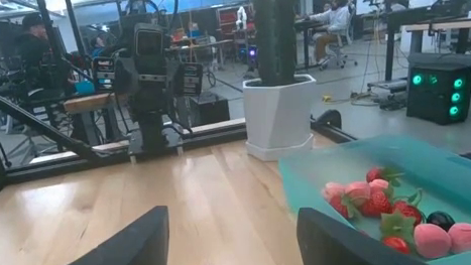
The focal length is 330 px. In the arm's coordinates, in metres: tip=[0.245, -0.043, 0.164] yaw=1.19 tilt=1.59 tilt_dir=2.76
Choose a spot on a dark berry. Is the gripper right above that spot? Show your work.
Dark berry: pixel (440, 222)
Where the gripper would land: below the picture
Error right in the picture ≈ 0.223 m
Error up in the picture ≈ 0.211 m
Picture right, in the arm's axes = (cos(yaw), sin(yaw)) = (cos(1.19), sin(1.19)) = (0.372, 0.928)
Picture up, in the arm's axes = (-sin(yaw), cos(yaw)) = (-0.928, 0.372)
Move = error right × picture right + error up × picture up = 0.223 × (0.372, 0.928) + 0.211 × (-0.928, 0.372) = (-0.113, 0.285) m
Goal = tip + move = (0.245, -0.043) + (-0.113, 0.285) = (0.132, 0.242) m
Distance to move = √((-0.113)² + 0.285²) = 0.307 m
Lined up (within 0.02 m)? 0.307 ≥ 0.02, so no
